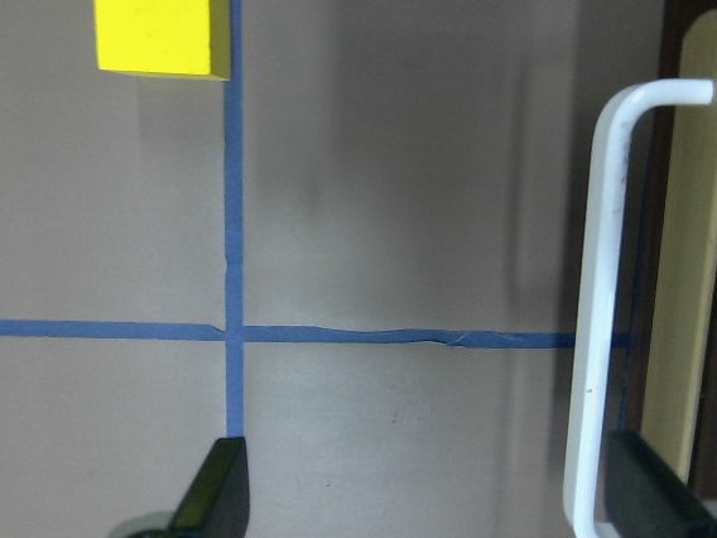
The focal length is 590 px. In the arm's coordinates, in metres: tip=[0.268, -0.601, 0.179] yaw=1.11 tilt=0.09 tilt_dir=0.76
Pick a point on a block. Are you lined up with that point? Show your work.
Block: at (162, 6)
Going straight down, the gripper lands at: (374, 291)
Error right in the picture ≈ -0.095 m
Error up in the picture ≈ 0.146 m
Picture right, in the arm's axes = (cos(yaw), sin(yaw)) = (cos(1.11), sin(1.11)) = (0.445, 0.896)
Picture up, in the arm's axes = (-sin(yaw), cos(yaw)) = (-0.896, 0.445)
Move = error right * picture right + error up * picture up = -0.095 * (0.445, 0.896) + 0.146 * (-0.896, 0.445) = (-0.173, -0.020) m
Goal = tip + move = (0.268, -0.601) + (-0.173, -0.020) = (0.095, -0.621) m
Length of the move = sqrt((-0.173)^2 + (-0.020)^2) = 0.174 m
Lined up (within 0.02 m)? 0.174 >= 0.02, so no
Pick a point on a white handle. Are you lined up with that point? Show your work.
White handle: at (630, 102)
Going straight down, the gripper lands at: (374, 291)
Error right in the picture ≈ 0.067 m
Error up in the picture ≈ 0.094 m
Picture right, in the arm's axes = (cos(yaw), sin(yaw)) = (cos(1.11), sin(1.11)) = (0.445, 0.896)
Picture up, in the arm's axes = (-sin(yaw), cos(yaw)) = (-0.896, 0.445)
Move = error right * picture right + error up * picture up = 0.067 * (0.445, 0.896) + 0.094 * (-0.896, 0.445) = (-0.054, 0.102) m
Goal = tip + move = (0.268, -0.601) + (-0.054, 0.102) = (0.214, -0.499) m
Length of the move = sqrt((-0.054)^2 + 0.102^2) = 0.115 m
Lined up (within 0.02 m)? 0.115 >= 0.02, so no
